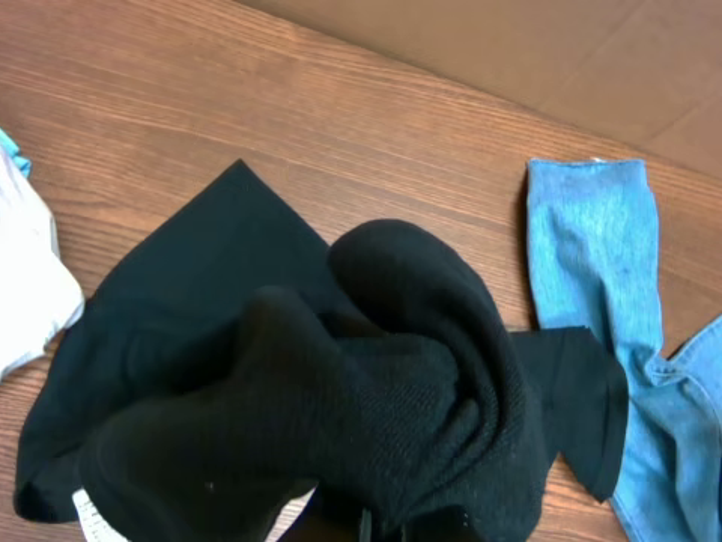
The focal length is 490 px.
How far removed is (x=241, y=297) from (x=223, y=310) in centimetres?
1.9

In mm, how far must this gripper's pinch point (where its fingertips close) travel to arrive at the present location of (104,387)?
346

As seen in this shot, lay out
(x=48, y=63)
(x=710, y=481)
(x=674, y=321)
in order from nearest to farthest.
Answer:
1. (x=710, y=481)
2. (x=48, y=63)
3. (x=674, y=321)

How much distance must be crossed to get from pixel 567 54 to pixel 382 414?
1.664 ft

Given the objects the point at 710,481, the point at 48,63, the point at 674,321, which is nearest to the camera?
the point at 710,481

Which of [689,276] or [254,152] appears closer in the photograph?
[254,152]

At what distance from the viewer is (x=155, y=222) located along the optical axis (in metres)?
0.429

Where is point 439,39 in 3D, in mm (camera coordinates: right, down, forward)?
(84, -244, 511)

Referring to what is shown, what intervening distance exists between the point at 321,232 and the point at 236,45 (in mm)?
216

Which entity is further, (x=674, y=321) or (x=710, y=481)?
(x=674, y=321)

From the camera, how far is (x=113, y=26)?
476mm

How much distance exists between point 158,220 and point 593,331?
1.371 feet

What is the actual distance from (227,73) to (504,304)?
0.359 meters

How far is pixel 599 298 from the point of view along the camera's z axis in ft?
1.520

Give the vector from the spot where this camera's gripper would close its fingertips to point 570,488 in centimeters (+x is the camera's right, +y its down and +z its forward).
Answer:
(19.2, 16.9, 34.8)

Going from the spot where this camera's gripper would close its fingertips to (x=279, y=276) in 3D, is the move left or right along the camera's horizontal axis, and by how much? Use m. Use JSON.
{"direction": "left", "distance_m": 0.076}

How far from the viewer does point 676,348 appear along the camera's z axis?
520 mm

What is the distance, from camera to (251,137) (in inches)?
18.71

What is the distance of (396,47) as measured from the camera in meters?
0.533

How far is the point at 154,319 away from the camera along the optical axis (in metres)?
0.403

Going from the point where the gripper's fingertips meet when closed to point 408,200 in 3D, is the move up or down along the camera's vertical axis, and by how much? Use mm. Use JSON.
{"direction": "up", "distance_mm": 105}

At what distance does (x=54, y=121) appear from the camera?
43.5cm

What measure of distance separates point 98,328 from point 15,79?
23.8cm

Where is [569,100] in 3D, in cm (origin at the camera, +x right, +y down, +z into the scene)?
(23.9, -19.5, 54.5)

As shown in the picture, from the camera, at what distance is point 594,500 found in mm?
445

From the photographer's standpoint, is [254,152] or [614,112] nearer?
[254,152]

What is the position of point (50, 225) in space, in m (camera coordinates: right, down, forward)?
(-0.215, -0.032, 0.349)
